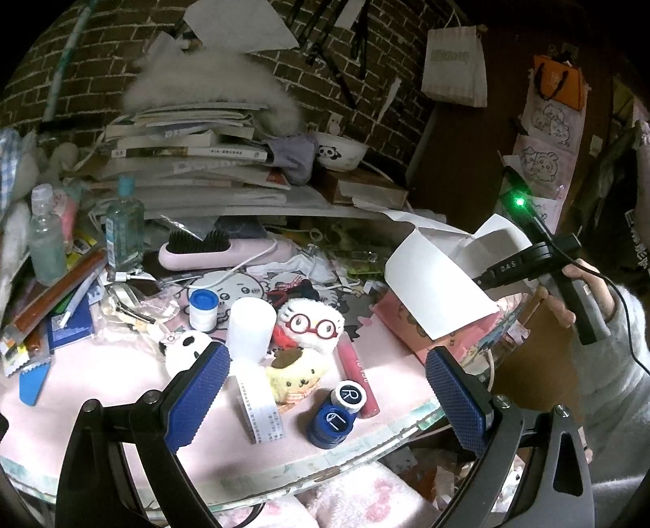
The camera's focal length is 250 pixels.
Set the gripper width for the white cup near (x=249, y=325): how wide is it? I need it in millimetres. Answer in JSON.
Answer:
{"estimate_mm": 37}
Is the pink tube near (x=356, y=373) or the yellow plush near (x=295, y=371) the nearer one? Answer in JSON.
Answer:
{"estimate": "yellow plush"}
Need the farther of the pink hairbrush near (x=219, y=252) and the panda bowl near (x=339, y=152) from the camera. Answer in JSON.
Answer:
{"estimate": "panda bowl"}
